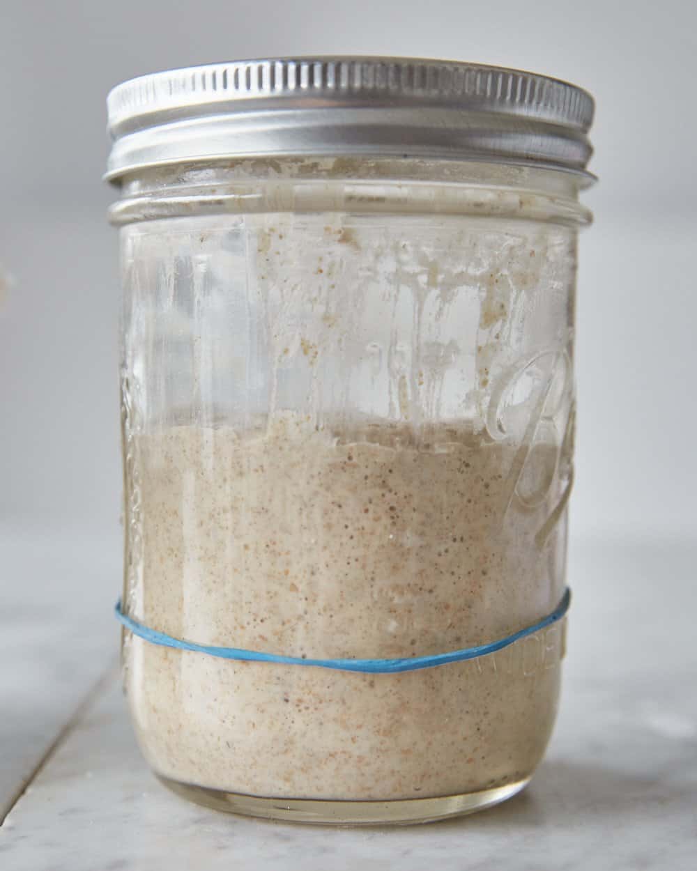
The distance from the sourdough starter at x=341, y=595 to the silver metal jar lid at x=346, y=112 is 9 cm.
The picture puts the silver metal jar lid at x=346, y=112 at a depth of 29 cm.
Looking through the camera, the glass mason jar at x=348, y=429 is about 30 cm away.
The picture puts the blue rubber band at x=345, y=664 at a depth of 31 cm.
